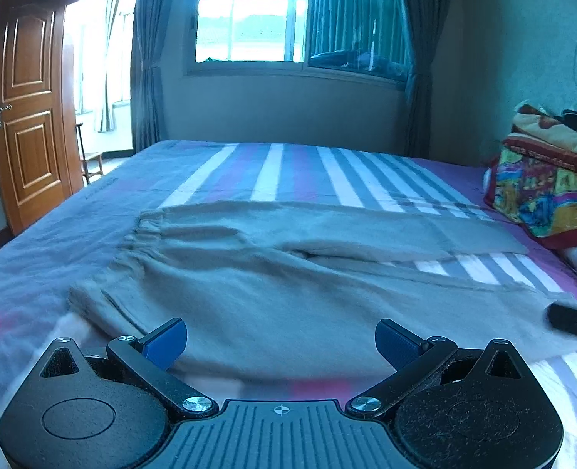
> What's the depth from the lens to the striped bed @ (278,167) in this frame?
79.2cm.
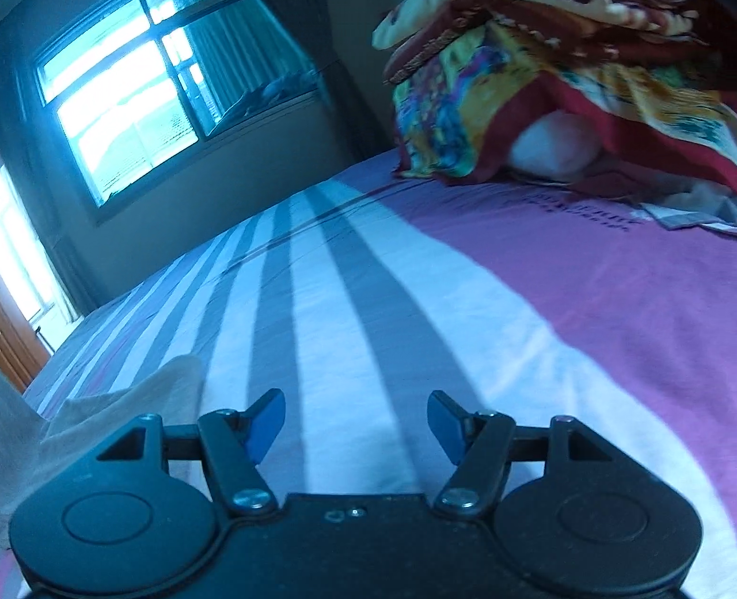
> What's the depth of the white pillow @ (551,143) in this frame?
34.8cm.
